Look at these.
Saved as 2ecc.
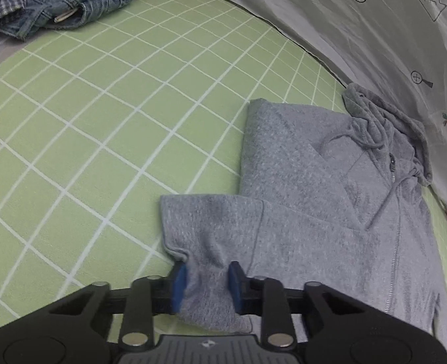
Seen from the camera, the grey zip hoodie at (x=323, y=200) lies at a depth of 22.1 cm.
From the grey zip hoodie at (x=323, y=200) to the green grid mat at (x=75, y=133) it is 22.8 cm.
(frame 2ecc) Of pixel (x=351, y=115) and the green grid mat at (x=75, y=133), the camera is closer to the green grid mat at (x=75, y=133).
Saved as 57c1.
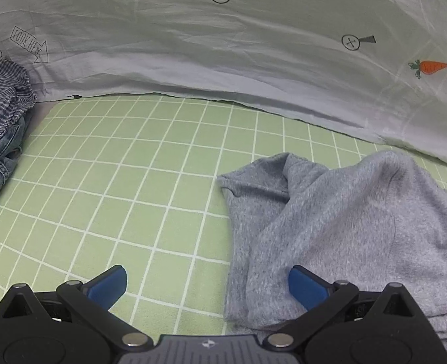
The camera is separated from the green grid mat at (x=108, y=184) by 26.4 cm.
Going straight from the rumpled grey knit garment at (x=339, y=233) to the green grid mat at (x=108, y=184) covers 24.5 cm.
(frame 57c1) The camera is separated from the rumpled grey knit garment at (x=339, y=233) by 17.6 cm.
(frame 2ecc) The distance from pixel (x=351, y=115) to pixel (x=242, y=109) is 23.5 cm.
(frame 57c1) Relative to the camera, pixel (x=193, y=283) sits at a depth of 19.8 cm.
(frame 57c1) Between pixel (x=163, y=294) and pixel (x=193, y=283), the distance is 2.8 cm.
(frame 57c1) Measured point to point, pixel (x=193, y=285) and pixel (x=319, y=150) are 23.8 cm apart.
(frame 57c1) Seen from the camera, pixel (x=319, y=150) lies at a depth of 31.6 cm.
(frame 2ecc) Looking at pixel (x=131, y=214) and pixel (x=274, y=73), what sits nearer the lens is pixel (x=131, y=214).
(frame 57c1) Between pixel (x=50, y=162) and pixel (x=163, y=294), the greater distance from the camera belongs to pixel (x=50, y=162).
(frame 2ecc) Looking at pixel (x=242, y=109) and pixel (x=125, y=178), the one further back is pixel (x=242, y=109).
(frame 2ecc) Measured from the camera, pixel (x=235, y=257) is 15.9 cm away.
